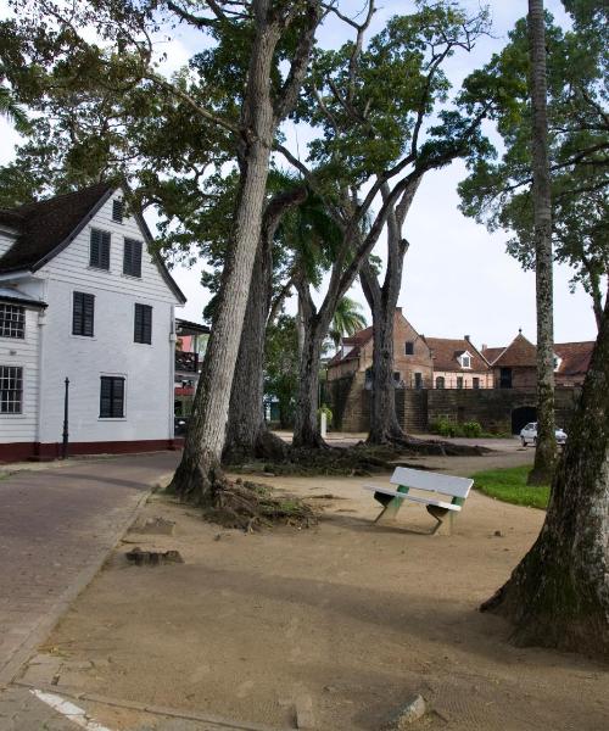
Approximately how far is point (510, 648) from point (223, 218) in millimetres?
17904

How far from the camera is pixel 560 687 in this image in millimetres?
4250

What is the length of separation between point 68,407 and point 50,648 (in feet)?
64.8

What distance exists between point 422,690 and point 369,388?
52651 mm

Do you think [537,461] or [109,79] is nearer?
[109,79]

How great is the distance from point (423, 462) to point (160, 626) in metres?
17.3

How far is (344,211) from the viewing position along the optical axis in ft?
76.3

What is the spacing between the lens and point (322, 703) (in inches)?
161

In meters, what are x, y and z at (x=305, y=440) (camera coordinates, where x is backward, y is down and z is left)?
(-21.91, 2.30, -0.02)

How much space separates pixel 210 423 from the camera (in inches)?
488

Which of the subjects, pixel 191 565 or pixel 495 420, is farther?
pixel 495 420

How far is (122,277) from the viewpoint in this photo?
26094mm

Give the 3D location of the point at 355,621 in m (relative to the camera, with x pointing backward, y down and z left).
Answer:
(-5.60, 2.01, -0.40)

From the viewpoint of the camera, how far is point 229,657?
4820 millimetres

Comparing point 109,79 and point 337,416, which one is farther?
point 337,416

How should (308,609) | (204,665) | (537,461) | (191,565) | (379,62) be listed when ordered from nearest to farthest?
1. (204,665)
2. (308,609)
3. (191,565)
4. (537,461)
5. (379,62)

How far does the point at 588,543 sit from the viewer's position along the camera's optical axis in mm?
4836

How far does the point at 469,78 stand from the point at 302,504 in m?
12.6

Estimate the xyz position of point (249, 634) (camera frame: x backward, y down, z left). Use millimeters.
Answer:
(-5301, 1992, 411)

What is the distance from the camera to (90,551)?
7.89 meters

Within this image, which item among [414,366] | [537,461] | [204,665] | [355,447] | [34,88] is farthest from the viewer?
[414,366]

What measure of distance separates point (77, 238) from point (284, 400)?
2660 cm

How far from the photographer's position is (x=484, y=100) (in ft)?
62.2
